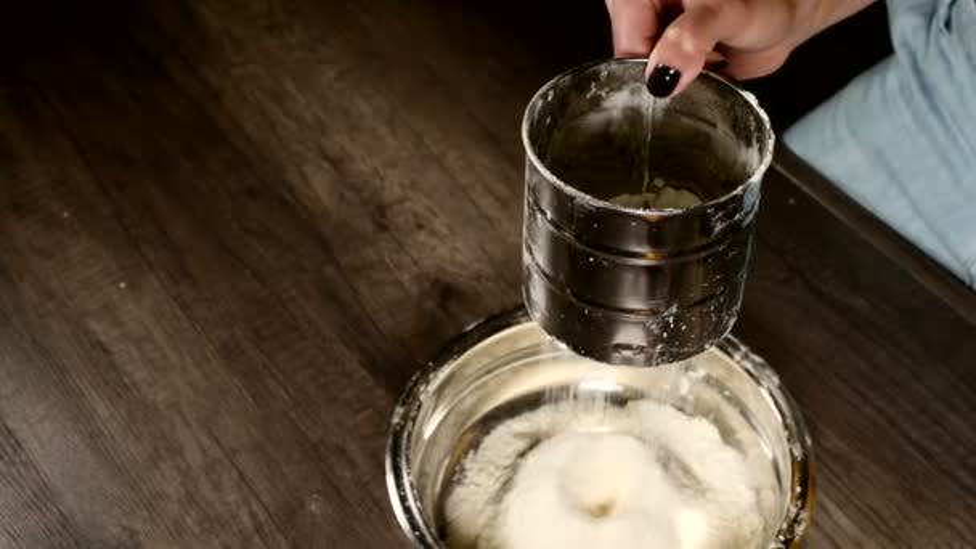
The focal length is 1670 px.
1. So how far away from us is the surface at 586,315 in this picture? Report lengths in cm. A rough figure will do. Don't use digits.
sixty-six centimetres
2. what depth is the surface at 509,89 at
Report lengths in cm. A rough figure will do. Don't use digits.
ninety-three centimetres
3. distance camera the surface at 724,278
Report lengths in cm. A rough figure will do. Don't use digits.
sixty-five centimetres
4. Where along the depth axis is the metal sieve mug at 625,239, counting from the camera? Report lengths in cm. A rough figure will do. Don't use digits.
sixty-two centimetres
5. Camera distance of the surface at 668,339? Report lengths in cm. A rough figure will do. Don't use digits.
sixty-seven centimetres
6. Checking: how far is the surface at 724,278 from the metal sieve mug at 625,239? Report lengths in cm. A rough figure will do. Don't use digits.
six centimetres
